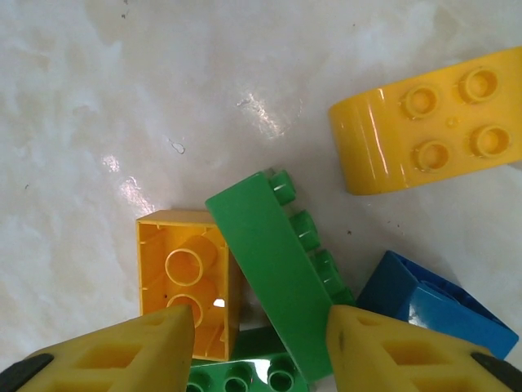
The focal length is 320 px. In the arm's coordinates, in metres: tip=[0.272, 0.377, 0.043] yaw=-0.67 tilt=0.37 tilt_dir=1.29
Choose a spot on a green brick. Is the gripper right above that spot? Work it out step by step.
Green brick: pixel (294, 279)
Going straight down, the gripper lands at: (263, 318)
Gap right in the image ≈ 0.008 m
Gap up in the image ≈ 0.012 m
Image right, in the arm's axes = (cos(yaw), sin(yaw)) = (cos(-0.67), sin(-0.67)) = (0.784, -0.621)
Image up, in the arm's axes = (-sin(yaw), cos(yaw)) = (0.621, 0.784)
Move = gap right × image right + gap up × image up = 0.008 × (0.784, -0.621) + 0.012 × (0.621, 0.784) = (0.014, 0.004) m
Target = tip + move = (0.272, 0.377) + (0.014, 0.004) = (0.286, 0.381) m
Length of the move = √(0.014² + 0.004²) = 0.015 m
Lined up (within 0.02 m)? 0.015 < 0.02, so yes
